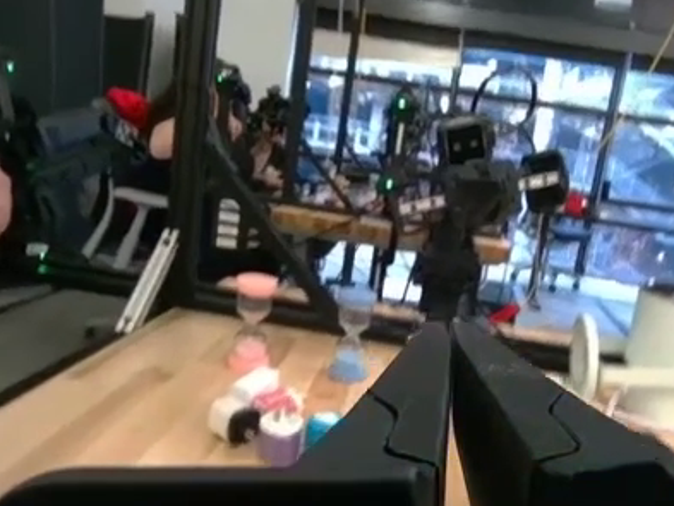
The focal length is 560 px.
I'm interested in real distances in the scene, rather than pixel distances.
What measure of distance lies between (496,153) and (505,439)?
619mm

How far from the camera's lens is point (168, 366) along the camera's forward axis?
2.026 feet

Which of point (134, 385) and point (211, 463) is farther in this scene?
point (134, 385)

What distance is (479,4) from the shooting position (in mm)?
3818

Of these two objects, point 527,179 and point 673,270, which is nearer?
point 527,179

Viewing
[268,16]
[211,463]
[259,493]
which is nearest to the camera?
[259,493]

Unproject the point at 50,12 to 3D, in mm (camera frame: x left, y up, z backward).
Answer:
(1515, 1284, -3180)

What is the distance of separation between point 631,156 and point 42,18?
3.756 metres

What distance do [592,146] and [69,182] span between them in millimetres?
3759

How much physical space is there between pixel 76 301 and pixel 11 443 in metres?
0.362

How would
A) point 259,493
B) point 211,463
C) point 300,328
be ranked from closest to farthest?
point 259,493, point 211,463, point 300,328

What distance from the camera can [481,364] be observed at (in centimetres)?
8.3

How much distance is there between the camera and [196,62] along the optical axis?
0.739m

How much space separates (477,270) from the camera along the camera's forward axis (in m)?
0.711

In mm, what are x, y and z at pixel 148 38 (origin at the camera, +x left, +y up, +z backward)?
(1147, 1322, -3601)

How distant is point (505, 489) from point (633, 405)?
0.624 m

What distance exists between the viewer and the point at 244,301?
2.047 ft

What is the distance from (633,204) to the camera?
3.835 meters

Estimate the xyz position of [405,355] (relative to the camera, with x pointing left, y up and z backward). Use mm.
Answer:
(-11, -16, -87)

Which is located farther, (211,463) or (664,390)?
(664,390)

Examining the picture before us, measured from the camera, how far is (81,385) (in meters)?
0.557

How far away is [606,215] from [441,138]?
3.802m

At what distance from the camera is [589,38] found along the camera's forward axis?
371.8 centimetres
